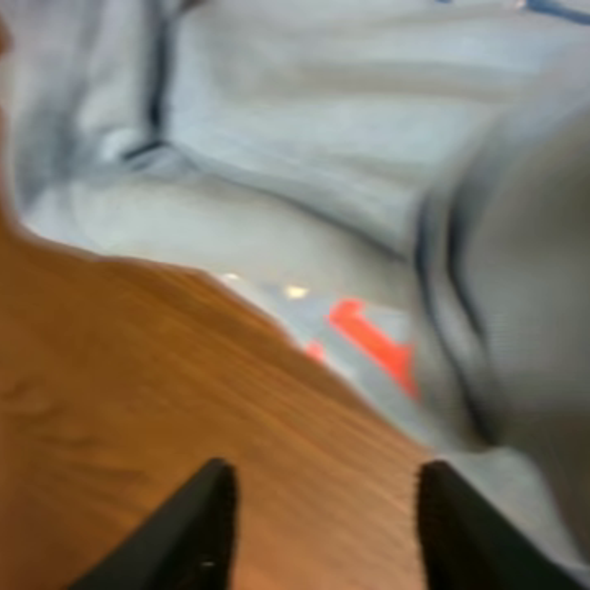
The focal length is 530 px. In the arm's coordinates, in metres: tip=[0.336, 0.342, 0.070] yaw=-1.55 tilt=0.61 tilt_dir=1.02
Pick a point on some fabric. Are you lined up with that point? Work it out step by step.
Fabric: pixel (415, 202)
Going straight down, the gripper lands at: (454, 383)
Gap right in the image ≈ 0.000 m
Gap up in the image ≈ 0.053 m
Image right, in the arm's axes = (cos(yaw), sin(yaw)) = (cos(-1.55), sin(-1.55)) = (0.021, -1.000)
Image up, in the arm's axes = (-sin(yaw), cos(yaw)) = (1.000, 0.021)
Move = gap right × image right + gap up × image up = 0.000 × (0.021, -1.000) + 0.053 × (1.000, 0.021) = (0.053, 0.001) m
New position = tip + move = (0.336, 0.342) + (0.053, 0.001) = (0.389, 0.343) m
Distance to move = √(0.053² + 0.001²) = 0.053 m
Lined up (within 0.02 m)? 0.053 ≥ 0.02, so no
